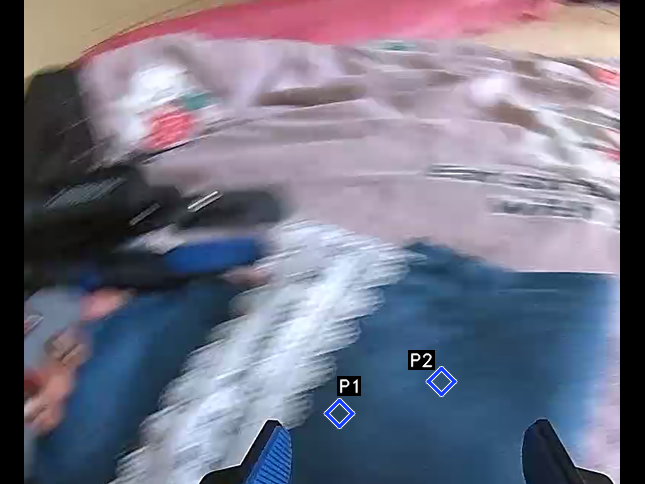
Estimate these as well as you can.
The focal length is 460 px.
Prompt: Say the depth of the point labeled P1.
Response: approximately 0.175 m

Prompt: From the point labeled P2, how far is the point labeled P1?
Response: approximately 0.043 m

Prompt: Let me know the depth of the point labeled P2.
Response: approximately 0.174 m

